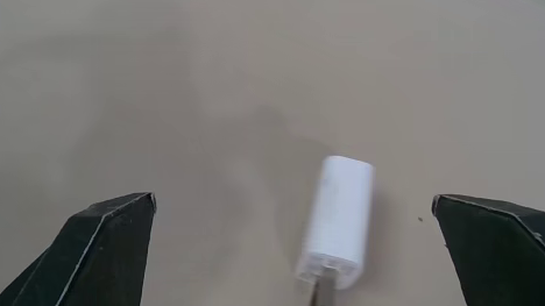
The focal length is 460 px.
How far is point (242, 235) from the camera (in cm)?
20.1
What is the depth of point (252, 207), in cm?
21.1
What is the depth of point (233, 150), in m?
0.227
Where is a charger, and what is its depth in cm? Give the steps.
Position in the image: (337, 232)
Opposite edges: (307, 229), (365, 243)
Apparent size = √((365 − 307)² + (243 − 229)²) = 60 px
Physical size ≈ 2.3 cm
Distance from the camera = focal length × physical size / apparent size = 460 × 2.3 / 60 = 17.6 cm
